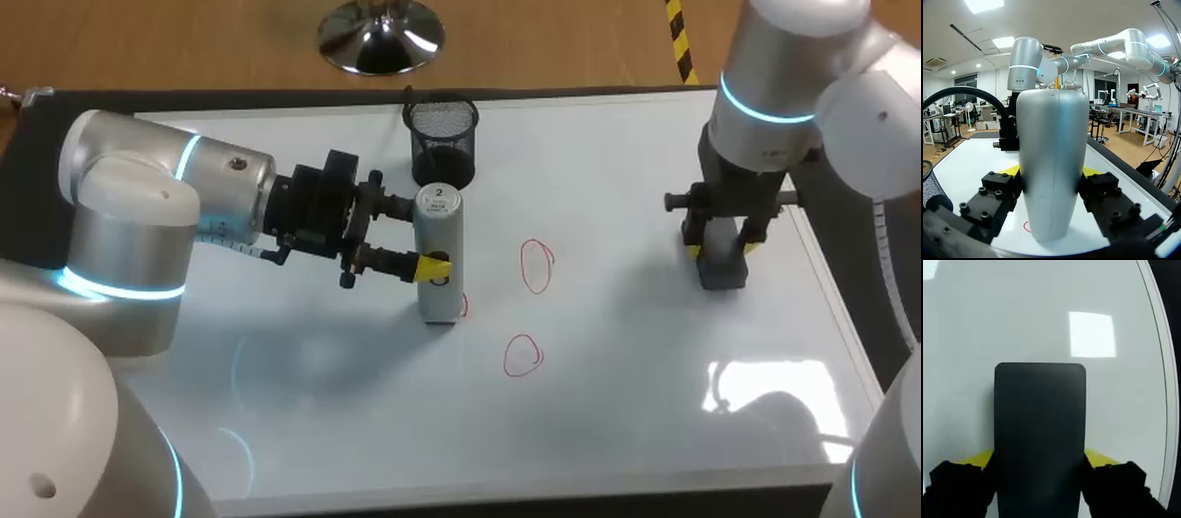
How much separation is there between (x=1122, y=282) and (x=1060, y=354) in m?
0.098

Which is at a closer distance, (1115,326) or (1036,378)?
(1036,378)

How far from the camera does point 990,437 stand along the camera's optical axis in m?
0.123

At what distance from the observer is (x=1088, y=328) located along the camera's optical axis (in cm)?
13.6

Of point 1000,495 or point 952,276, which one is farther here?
point 952,276

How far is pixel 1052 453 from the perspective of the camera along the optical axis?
90 millimetres

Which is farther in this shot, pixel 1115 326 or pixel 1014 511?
pixel 1115 326

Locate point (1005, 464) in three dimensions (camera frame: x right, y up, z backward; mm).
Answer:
(-23, -39, -88)

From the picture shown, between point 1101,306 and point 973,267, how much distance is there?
11.9 cm

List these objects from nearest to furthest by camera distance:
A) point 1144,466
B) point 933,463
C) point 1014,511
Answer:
point 1014,511, point 933,463, point 1144,466

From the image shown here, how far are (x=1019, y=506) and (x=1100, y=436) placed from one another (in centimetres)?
7.7

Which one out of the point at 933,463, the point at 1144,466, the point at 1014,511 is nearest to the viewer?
the point at 1014,511

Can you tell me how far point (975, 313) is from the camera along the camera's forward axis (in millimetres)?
126

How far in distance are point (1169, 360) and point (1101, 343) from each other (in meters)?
0.072

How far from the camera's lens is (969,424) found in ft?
0.400

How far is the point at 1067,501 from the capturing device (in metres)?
0.089

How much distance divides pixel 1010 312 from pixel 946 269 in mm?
85

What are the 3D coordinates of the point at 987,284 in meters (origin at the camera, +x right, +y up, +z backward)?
(-0.052, 0.087, -0.128)

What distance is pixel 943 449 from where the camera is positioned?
118 millimetres

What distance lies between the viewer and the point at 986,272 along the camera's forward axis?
12.8 centimetres

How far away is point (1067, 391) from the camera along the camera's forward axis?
0.093 meters

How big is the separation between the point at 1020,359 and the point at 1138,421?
0.347 feet

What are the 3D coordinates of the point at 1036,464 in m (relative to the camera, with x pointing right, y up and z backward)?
(-0.008, -0.039, -0.089)
